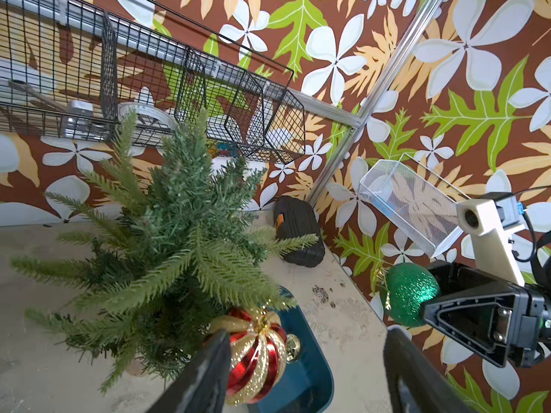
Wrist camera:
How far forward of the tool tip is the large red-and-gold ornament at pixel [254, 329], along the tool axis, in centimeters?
7.7 centimeters along the approach axis.
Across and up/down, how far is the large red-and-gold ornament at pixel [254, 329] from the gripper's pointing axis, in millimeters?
Go 44 millimeters to the left and 92 millimeters down.
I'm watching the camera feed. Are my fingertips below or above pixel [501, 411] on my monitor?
The fingertips appear above pixel [501, 411] in the picture.
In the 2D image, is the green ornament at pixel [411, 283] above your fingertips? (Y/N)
Y.
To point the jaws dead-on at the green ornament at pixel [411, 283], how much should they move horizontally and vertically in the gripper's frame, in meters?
The sideways and vertical offset from the gripper's axis to the green ornament at pixel [411, 283] is 0.097 meters to the right and 0.083 meters down.
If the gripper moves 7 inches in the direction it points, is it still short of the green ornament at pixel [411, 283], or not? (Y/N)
N
